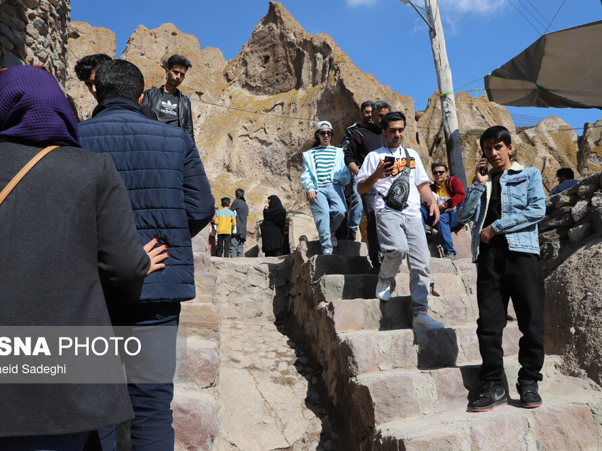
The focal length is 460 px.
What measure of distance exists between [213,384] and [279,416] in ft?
2.40

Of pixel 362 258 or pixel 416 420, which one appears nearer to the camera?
pixel 416 420

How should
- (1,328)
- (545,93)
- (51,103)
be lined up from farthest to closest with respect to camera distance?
(545,93), (51,103), (1,328)

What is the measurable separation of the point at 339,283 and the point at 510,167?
180cm

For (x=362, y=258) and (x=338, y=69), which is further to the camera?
(x=338, y=69)

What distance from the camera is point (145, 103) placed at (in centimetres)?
455

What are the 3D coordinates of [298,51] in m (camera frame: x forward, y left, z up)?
(21.24, 0.13, 8.01)

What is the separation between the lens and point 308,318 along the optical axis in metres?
4.59

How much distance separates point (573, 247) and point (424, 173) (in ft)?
4.82

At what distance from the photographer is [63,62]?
260 inches

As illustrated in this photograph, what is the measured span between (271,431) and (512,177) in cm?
241

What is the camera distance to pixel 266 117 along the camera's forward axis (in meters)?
20.7

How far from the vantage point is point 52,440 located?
1.14 meters

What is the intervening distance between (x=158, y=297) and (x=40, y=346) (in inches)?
24.3

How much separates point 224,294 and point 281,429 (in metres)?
2.25

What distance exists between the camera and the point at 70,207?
4.12 feet

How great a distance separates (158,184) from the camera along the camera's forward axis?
194 centimetres

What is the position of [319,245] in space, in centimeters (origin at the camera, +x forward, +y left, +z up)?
(525, -21, -22)

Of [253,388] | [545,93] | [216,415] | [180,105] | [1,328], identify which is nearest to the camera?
[1,328]

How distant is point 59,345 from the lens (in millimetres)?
1181

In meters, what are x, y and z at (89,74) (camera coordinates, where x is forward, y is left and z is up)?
(3.01, 1.39, 0.99)

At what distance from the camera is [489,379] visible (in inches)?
112
